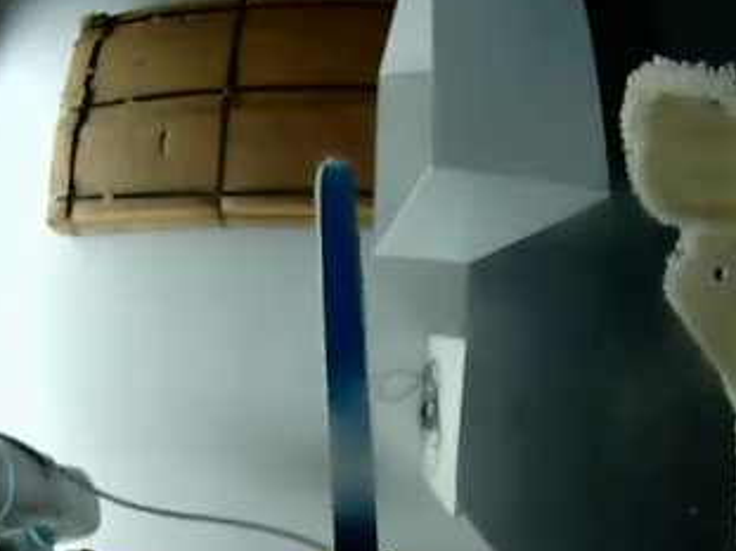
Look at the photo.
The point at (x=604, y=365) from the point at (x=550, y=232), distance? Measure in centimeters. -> 15.6 cm
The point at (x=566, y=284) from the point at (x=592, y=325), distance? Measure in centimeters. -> 5.9 cm
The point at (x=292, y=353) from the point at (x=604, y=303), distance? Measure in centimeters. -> 123.8 cm
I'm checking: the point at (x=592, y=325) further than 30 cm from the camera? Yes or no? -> Yes
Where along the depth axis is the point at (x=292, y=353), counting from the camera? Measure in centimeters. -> 149.9 cm
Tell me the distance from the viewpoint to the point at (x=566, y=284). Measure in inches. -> 16.5 in
